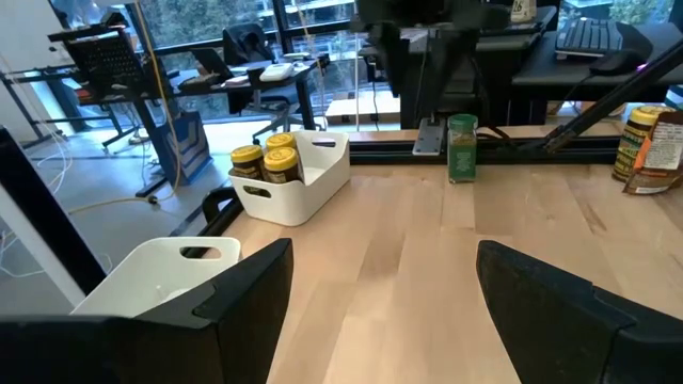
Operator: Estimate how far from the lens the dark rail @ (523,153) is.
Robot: The depth is 59.5 centimeters.
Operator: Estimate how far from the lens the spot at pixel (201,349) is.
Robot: The depth is 5.5 centimeters.
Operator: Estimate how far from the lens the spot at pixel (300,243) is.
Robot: The depth is 50.2 centimeters.
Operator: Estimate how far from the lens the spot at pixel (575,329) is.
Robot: The depth is 6.5 centimeters.
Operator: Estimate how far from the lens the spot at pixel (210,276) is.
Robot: The depth is 42.7 centimeters.
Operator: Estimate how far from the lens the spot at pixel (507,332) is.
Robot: The depth is 8.8 centimeters.
